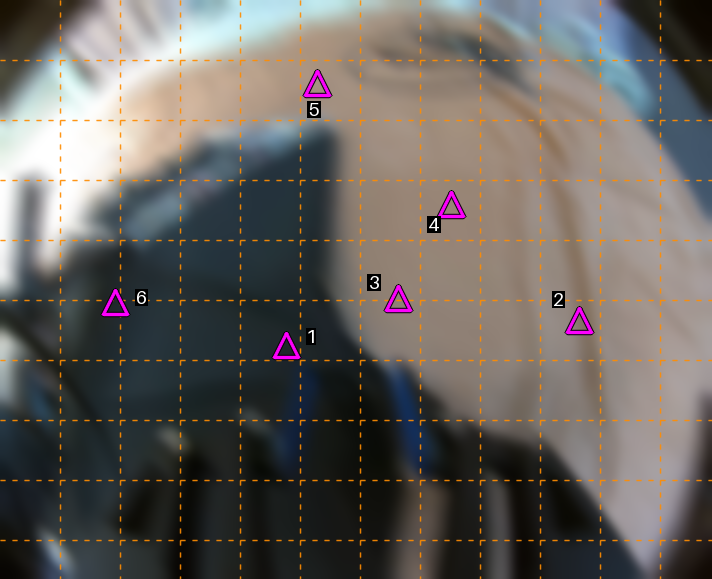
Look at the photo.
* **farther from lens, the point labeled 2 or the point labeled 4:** The point labeled 4.
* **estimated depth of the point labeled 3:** 0.149 m.
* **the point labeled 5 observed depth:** 0.243 m.
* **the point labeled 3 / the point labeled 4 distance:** 0.071 m.
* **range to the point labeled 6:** 0.184 m.
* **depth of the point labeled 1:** 0.141 m.
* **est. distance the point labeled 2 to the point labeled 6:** 0.342 m.
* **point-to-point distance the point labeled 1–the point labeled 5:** 0.284 m.
